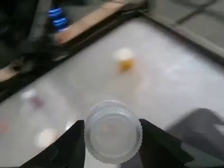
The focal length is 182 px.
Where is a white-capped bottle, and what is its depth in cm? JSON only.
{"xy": [111, 132], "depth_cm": 9.1}
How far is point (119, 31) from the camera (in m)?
0.604
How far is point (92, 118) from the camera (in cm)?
9.3
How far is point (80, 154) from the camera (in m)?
0.073
